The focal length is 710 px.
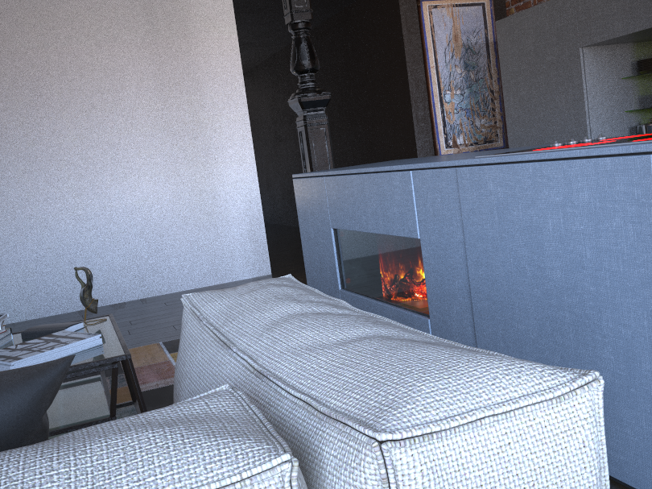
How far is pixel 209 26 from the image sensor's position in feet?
18.7

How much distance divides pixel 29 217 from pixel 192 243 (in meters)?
1.24

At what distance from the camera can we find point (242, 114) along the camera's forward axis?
5852 millimetres

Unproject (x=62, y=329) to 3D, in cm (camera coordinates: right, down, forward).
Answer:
(-93, 30, 252)

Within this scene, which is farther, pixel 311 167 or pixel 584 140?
pixel 311 167

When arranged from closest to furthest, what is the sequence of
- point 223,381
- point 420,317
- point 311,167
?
point 223,381 < point 420,317 < point 311,167

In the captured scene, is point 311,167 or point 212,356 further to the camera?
point 311,167

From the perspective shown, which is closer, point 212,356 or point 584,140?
point 212,356

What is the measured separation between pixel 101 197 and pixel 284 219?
5.23m

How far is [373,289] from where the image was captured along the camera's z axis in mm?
3094

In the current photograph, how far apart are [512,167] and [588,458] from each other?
1.37 metres

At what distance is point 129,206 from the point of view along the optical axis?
18.3ft

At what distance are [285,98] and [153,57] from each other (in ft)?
13.7

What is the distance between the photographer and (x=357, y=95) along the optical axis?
7.43 meters

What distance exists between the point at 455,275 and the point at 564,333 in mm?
548

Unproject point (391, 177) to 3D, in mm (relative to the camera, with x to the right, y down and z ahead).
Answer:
(248, -253, 2698)

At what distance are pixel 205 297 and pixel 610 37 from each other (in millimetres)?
4019

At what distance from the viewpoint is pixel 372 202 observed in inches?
114

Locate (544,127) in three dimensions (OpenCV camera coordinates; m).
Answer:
(1.65, -0.88, 5.37)

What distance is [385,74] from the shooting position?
677 centimetres

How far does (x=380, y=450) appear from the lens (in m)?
0.64

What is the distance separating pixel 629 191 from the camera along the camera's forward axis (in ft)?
5.22

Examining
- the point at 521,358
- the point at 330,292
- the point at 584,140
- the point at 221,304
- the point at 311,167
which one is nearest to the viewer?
the point at 221,304
